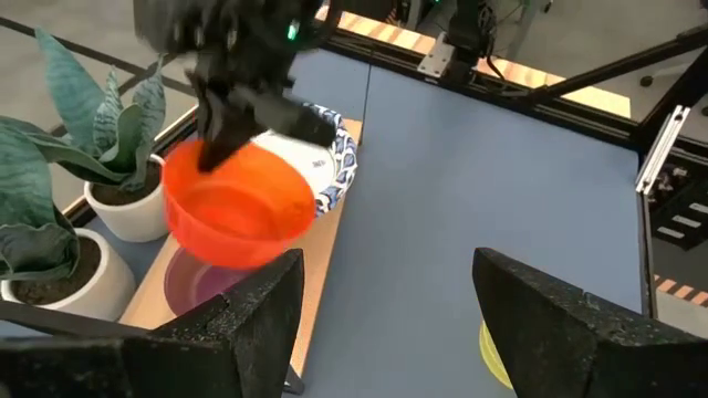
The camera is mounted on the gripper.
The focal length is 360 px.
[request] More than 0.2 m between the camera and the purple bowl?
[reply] yes
